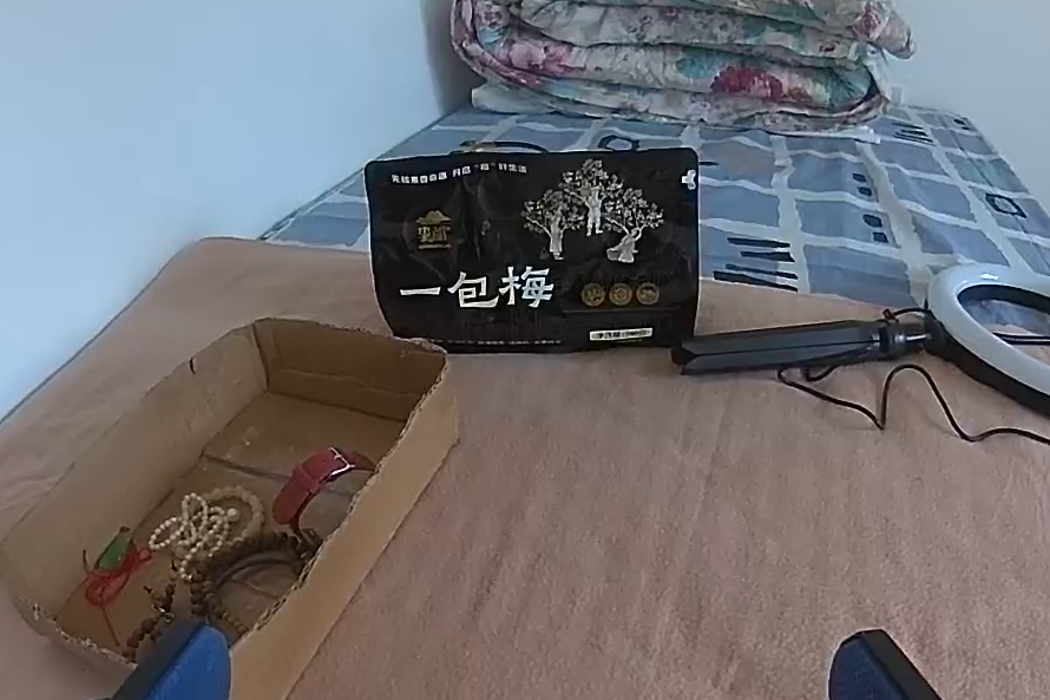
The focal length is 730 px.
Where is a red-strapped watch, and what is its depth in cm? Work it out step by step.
Location: (329, 464)
Opposite edges: (274, 517), (355, 452)
Size in the image = √((355 − 274)² + (517 − 452)²) = 104 px
True size ≈ 5.5 cm
Distance from the camera = focal length × true size ÷ size in the image = 730 × 5.5 ÷ 104 = 38.6 cm
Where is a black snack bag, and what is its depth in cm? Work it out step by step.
Location: (500, 244)
Opposite edges: (372, 247), (697, 247)
Size in the image = 697 − 372 = 325 px
True size ≈ 23.4 cm
Distance from the camera = focal length × true size ÷ size in the image = 730 × 23.4 ÷ 325 = 52.6 cm
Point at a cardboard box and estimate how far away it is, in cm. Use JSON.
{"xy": [277, 388], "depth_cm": 50.8}
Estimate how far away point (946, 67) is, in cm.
127.1
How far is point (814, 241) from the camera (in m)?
0.727
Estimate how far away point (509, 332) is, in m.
0.537
